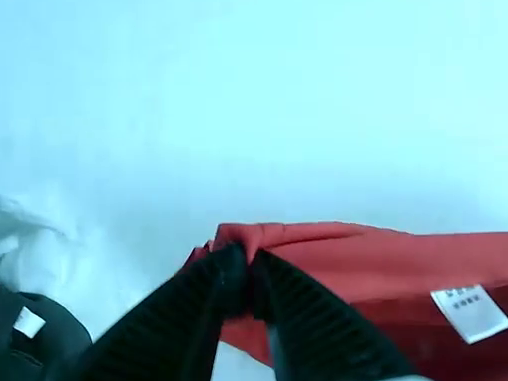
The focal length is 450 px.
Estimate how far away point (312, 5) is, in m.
0.415
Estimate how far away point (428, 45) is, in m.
0.400
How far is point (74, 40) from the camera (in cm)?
40.9
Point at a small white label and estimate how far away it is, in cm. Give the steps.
Pixel: (28, 323)
Edge pixels: (18, 316), (38, 330)
Apparent span = √((38 − 18)² + (330 − 316)²) = 24 px
Real span ≈ 1.5 cm
Depth = focal length × real span / apparent span = 450 × 1.5 / 24 = 28.1 cm
